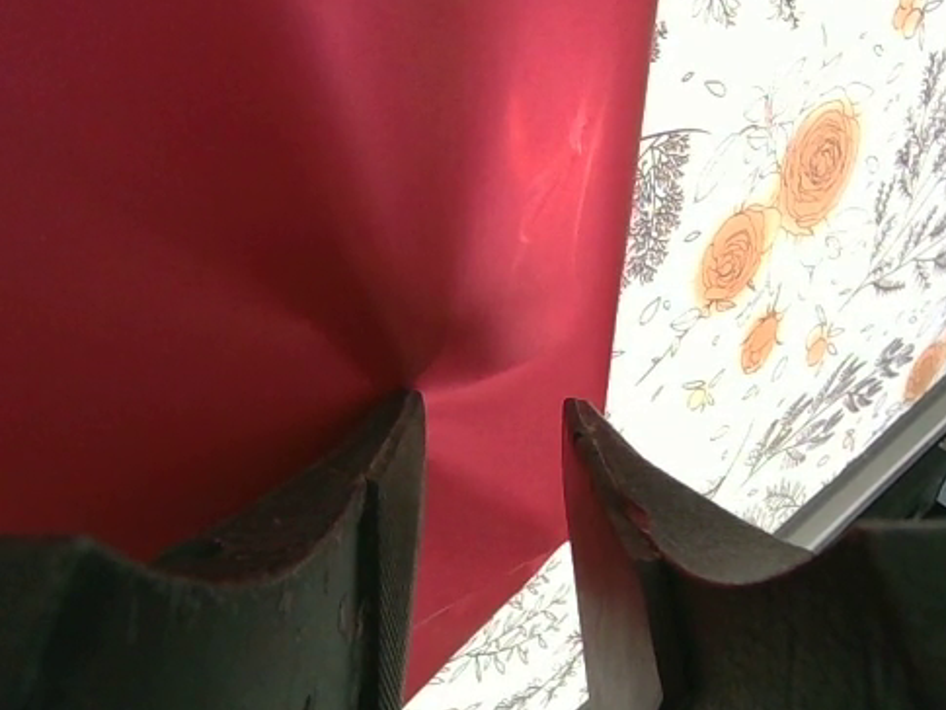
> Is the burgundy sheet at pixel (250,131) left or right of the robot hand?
left
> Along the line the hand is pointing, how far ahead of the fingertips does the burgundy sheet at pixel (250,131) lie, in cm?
1.2 centimeters
